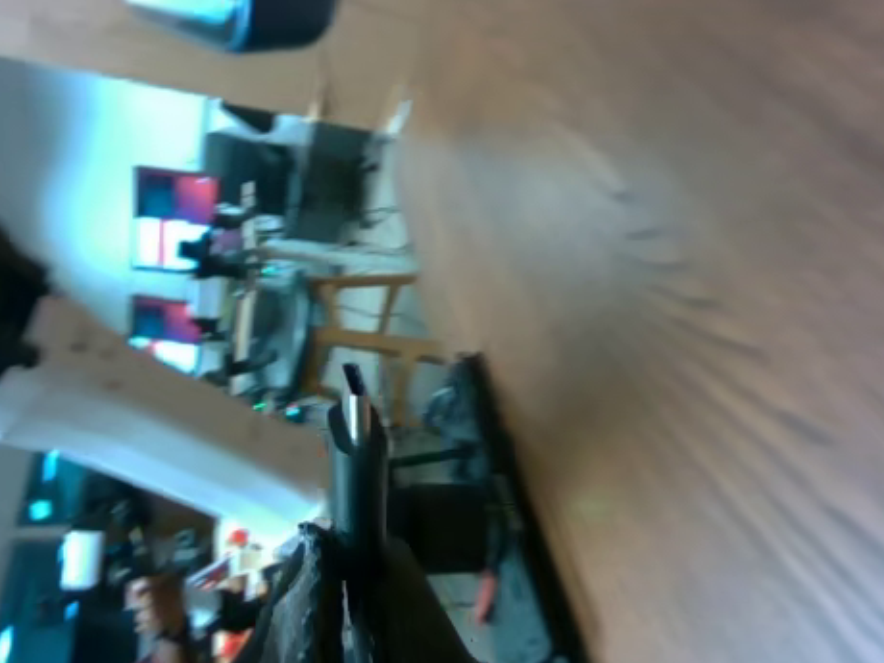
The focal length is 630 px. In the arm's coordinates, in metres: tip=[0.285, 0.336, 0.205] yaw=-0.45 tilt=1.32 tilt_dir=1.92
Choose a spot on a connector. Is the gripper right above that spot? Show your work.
Connector: pixel (354, 442)
Where the gripper would land: right of the image
Gap right in the image ~ 0.010 m (measured parallel to the ground, though from here the point appears left of the landing spot)
Gap up in the image ~ 0.017 m
Image right, in the arm's axes = (cos(yaw), sin(yaw)) = (cos(-0.45), sin(-0.45)) = (0.900, -0.435)
Image up, in the arm's axes = (-sin(yaw), cos(yaw)) = (0.435, 0.900)
Move = gap right * image right + gap up * image up = 0.010 * (0.900, -0.435) + 0.017 * (0.435, 0.900) = (0.016, 0.011) m
New position = tip + move = (0.285, 0.336) + (0.016, 0.011) = (0.301, 0.347) m
Length of the move = sqrt(0.016**2 + 0.011**2) = 0.019 m
Lined up (within 0.02 m)? 0.019 < 0.02, so yes
